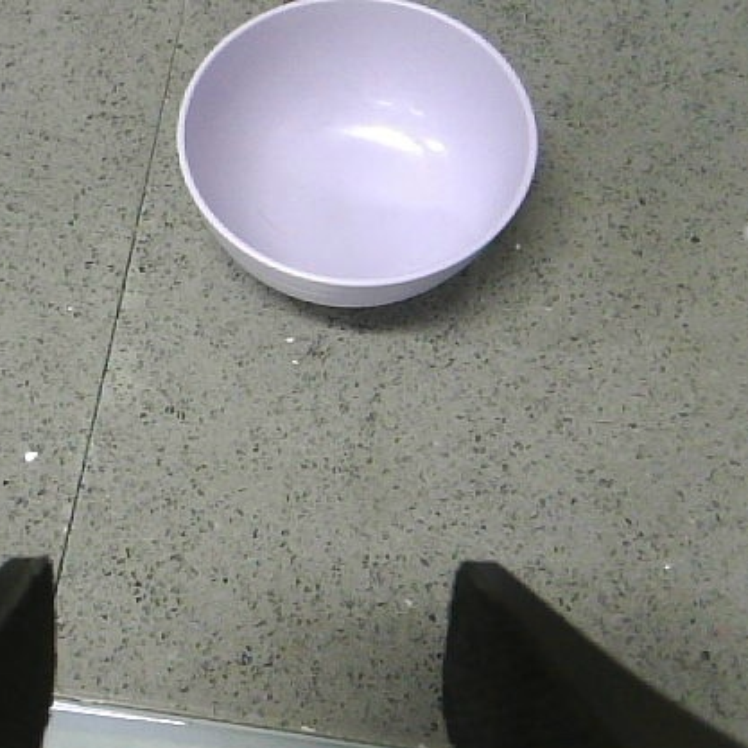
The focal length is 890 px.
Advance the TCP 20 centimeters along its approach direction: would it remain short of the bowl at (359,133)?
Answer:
yes
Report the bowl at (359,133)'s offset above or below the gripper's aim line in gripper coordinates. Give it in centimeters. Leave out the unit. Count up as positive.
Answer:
4.1
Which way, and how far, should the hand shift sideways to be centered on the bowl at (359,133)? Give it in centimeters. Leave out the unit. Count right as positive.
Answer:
4.6
